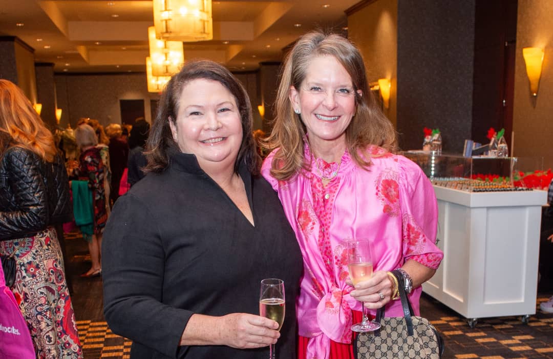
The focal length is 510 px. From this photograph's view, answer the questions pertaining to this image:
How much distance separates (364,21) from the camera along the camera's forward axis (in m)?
9.11

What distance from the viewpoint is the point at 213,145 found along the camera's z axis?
1.43m

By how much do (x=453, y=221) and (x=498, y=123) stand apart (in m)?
4.67

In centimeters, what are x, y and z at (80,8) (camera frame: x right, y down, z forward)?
(-407, -353, 1061)

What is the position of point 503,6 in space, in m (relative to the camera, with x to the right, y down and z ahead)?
(3.51, -2.68, 7.93)

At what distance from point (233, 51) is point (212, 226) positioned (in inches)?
583

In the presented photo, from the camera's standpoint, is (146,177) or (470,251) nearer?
(146,177)

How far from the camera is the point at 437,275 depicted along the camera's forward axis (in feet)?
14.4

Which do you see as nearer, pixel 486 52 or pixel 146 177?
pixel 146 177

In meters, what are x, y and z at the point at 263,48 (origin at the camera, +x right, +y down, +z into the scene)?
(-0.35, -3.70, 14.45)

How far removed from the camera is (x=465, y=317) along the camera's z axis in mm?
4109

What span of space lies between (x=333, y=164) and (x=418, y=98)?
6862 mm

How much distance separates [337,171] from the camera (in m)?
1.76

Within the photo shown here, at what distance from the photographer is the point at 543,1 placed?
6.09 meters

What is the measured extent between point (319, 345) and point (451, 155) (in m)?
3.27

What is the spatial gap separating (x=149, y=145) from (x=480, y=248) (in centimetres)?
316

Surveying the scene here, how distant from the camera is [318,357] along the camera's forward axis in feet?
5.42

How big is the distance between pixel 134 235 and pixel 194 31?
190 inches

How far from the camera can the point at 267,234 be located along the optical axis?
1468 mm

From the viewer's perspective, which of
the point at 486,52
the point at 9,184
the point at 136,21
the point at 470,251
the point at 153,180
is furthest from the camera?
the point at 136,21

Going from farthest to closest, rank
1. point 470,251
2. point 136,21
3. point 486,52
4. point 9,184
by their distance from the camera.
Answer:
point 136,21 > point 486,52 > point 470,251 > point 9,184

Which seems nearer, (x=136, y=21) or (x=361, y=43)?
(x=361, y=43)

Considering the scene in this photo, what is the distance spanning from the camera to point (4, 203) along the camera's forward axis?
259cm
